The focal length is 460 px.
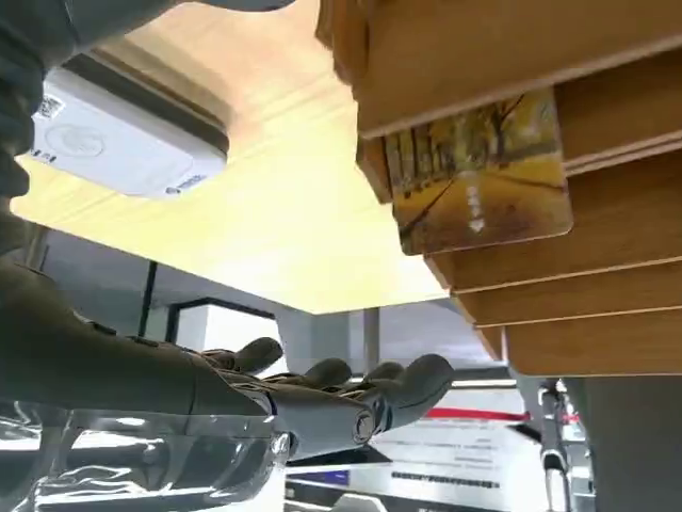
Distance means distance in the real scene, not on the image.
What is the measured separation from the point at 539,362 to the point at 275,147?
7.63 inches

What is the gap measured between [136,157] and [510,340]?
8.50 inches

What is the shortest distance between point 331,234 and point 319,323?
1.118 metres

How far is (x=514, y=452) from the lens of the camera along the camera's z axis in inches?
247.72

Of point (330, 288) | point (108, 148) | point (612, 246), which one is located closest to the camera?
point (612, 246)

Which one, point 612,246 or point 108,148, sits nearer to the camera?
point 612,246

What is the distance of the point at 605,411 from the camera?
260 mm

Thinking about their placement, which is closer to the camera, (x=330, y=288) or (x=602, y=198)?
(x=602, y=198)

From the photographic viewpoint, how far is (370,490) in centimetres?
657.6

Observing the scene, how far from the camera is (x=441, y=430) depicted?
6.694 meters

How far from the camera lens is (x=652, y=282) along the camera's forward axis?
0.530 feet

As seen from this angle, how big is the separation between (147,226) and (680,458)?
41.4cm

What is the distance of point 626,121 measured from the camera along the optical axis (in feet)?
0.397

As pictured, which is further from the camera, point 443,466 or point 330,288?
point 443,466

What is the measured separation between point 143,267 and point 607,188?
3079mm

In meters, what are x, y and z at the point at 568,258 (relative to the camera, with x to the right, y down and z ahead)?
(0.079, 0.001, 0.159)

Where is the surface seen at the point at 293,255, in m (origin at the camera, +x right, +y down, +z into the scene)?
(-0.049, -0.001, 0.474)

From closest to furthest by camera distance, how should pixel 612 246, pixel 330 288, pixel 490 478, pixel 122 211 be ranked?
pixel 612 246, pixel 122 211, pixel 330 288, pixel 490 478

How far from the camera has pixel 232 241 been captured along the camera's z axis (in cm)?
44.3

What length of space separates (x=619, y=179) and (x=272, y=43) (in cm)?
15.5

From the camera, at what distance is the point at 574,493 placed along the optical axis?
177.8 cm

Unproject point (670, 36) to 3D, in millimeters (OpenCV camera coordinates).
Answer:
(70, -46, 97)

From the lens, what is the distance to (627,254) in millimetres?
149
